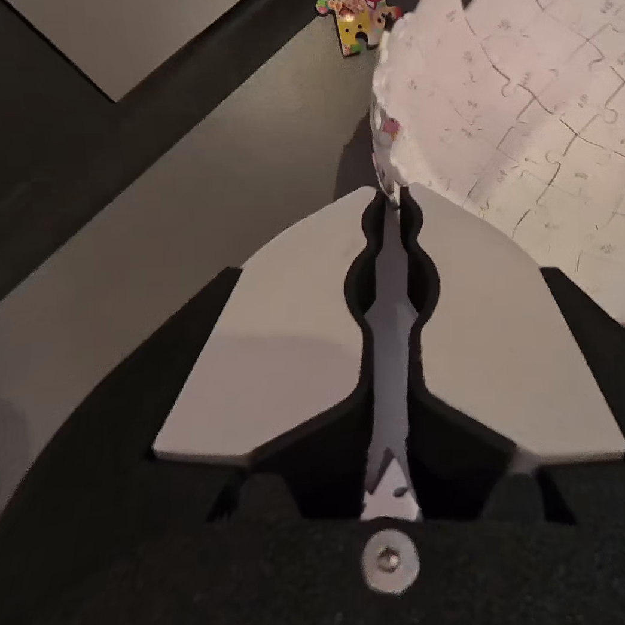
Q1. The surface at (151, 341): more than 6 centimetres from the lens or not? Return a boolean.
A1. True

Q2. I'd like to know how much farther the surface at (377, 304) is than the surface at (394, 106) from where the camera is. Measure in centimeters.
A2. 6.6

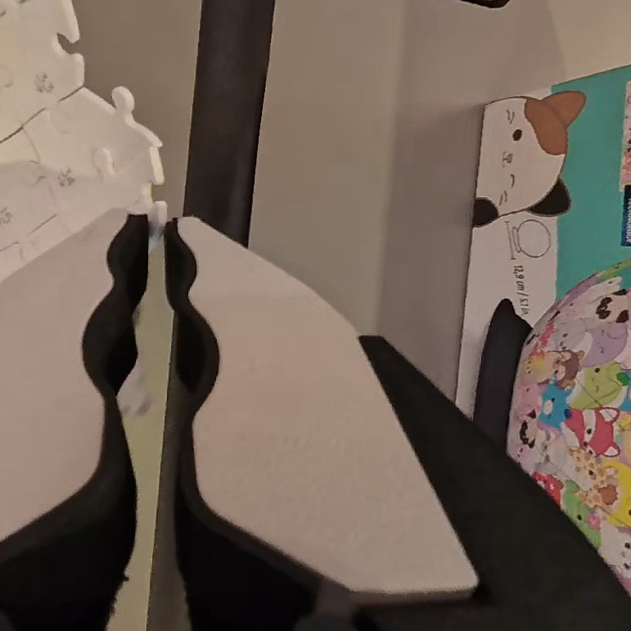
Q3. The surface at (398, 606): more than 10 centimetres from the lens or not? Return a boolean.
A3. False

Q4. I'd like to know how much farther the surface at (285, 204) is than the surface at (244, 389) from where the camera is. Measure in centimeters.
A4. 13.2

